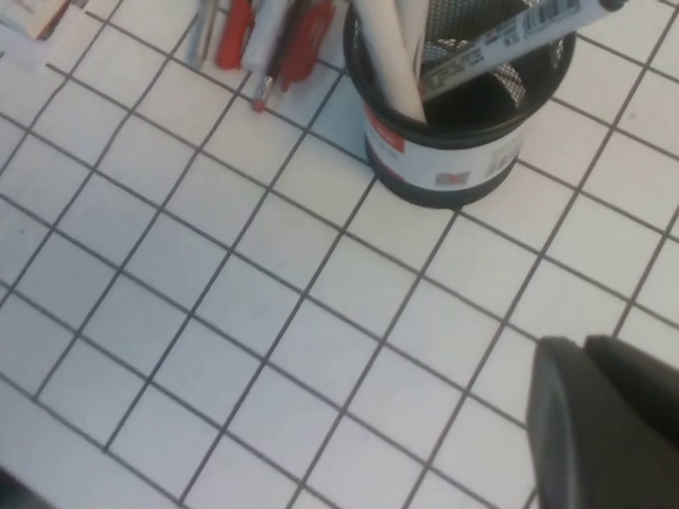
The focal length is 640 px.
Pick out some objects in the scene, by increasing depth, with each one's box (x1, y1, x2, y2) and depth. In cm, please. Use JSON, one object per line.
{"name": "white marker", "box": [420, 0, 626, 101], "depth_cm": 23.1}
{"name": "white marker", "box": [353, 0, 425, 123], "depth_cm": 25.2}
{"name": "black mesh pen holder", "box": [344, 0, 575, 208], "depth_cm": 25.6}
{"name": "white marker", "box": [242, 0, 289, 75], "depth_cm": 36.5}
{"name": "red pen", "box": [216, 0, 255, 70], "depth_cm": 37.2}
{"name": "gray pen", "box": [188, 0, 219, 70], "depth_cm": 37.6}

